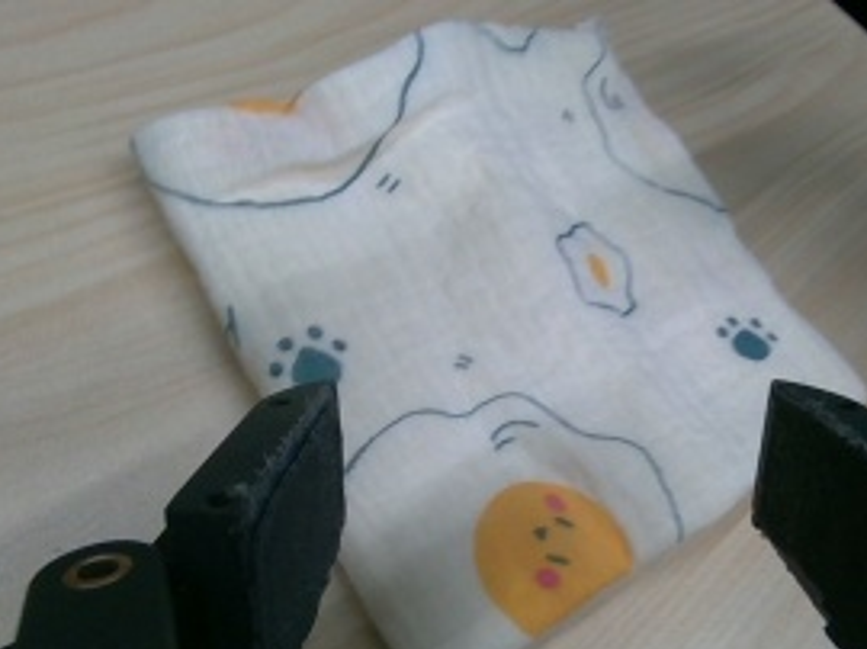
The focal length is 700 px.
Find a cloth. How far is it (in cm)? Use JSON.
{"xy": [451, 223], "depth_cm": 17.3}
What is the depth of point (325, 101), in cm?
17.1
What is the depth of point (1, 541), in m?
0.13
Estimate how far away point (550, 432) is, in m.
0.16
